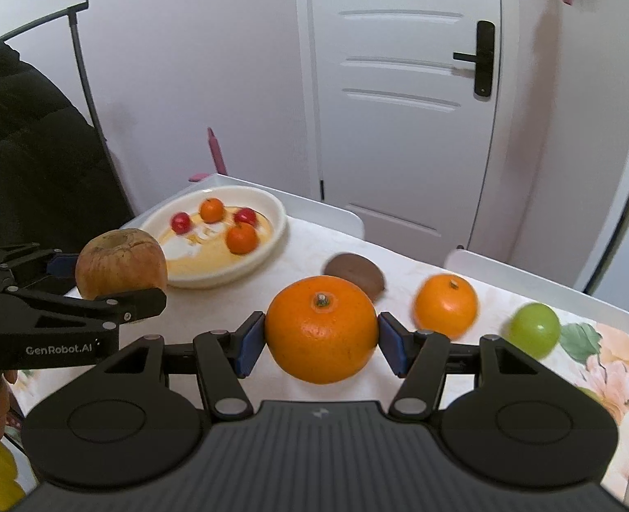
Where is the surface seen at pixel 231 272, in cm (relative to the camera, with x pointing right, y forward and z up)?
(-8.3, 29.5, -1.6)

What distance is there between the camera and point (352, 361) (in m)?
0.117

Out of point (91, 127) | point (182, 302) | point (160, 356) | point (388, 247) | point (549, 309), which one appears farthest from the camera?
point (388, 247)

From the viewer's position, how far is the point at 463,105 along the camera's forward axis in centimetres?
88.1

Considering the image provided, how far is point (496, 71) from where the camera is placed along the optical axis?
0.734 meters

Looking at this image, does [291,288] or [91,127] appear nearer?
[291,288]

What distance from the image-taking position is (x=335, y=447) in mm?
47

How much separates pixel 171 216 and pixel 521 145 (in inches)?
41.93

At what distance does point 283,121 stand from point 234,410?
1284mm

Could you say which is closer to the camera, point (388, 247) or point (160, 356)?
point (160, 356)

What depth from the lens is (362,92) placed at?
107.9 centimetres

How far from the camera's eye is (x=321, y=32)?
1005 millimetres

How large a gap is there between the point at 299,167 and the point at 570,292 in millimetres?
1293

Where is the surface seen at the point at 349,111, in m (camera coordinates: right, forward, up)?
(0.143, 1.168, 0.602)

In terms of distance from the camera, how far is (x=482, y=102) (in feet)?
2.727

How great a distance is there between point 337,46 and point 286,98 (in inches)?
12.19

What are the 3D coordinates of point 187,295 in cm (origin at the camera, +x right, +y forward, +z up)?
(-14.0, 31.3, -4.4)

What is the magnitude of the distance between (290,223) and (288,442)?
1.196 ft

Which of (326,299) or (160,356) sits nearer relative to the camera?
(160,356)

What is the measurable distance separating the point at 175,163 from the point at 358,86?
75.8 cm

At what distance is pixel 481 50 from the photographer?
2.330 ft

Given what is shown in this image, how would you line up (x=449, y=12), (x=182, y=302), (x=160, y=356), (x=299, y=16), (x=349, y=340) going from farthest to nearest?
1. (x=299, y=16)
2. (x=449, y=12)
3. (x=182, y=302)
4. (x=349, y=340)
5. (x=160, y=356)

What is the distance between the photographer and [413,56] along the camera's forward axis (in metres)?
0.877
